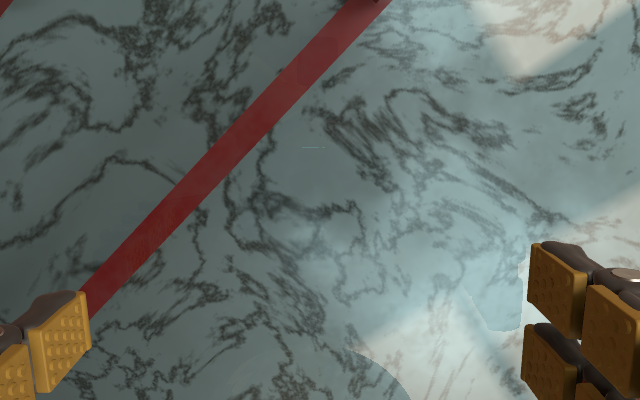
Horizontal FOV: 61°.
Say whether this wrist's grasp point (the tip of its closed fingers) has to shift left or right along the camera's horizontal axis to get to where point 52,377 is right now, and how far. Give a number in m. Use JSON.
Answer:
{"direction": "left", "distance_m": 0.067}

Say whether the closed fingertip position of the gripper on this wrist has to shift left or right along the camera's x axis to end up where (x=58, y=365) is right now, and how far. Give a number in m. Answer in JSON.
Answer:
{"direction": "left", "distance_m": 0.067}

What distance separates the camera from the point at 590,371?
0.453ft

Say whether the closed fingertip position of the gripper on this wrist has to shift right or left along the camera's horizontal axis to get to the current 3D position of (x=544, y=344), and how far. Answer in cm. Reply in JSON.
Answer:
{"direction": "right", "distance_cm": 6.7}

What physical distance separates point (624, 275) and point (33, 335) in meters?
0.147

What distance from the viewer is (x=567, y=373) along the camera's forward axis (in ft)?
0.464

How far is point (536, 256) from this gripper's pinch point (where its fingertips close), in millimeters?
69

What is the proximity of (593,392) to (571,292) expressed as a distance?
24 mm

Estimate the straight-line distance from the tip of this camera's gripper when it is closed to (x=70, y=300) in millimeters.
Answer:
69

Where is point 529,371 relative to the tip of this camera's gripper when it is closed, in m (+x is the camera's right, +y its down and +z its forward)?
(0.067, 0.017, -0.002)

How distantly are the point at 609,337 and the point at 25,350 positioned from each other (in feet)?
0.443

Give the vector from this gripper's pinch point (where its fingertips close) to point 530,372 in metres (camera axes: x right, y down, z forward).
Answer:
(0.067, 0.017, -0.003)

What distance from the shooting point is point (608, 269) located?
13.5 centimetres

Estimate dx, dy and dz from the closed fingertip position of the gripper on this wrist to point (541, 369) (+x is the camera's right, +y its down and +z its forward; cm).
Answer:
(6.6, 1.3, -1.2)

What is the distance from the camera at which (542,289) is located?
153 millimetres

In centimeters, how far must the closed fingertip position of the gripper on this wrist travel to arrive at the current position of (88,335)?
6.6

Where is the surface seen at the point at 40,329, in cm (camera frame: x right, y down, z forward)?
(-7.1, 3.3, 13.8)
